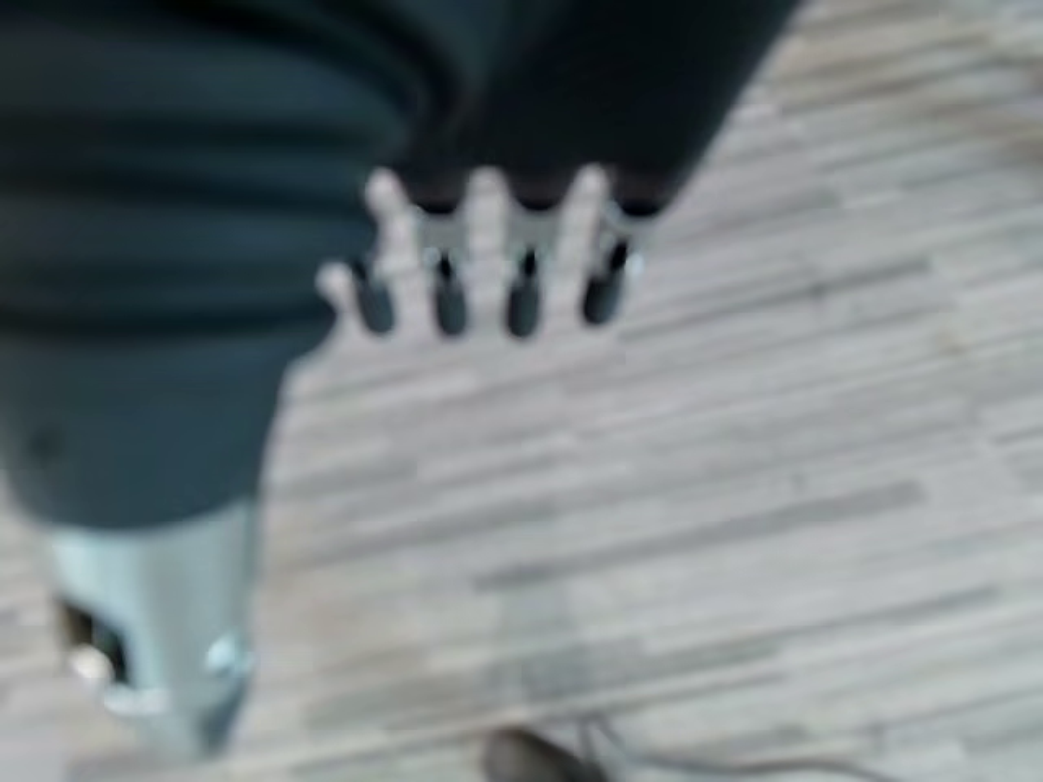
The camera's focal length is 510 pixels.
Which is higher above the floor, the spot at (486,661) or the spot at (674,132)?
The spot at (674,132)
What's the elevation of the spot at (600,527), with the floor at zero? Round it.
Approx. 0 cm
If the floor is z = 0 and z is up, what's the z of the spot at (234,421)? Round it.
Approx. 58 cm
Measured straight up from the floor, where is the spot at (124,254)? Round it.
Approx. 62 cm
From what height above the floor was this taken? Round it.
Approx. 68 cm
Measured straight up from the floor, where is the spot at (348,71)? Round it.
Approx. 64 cm
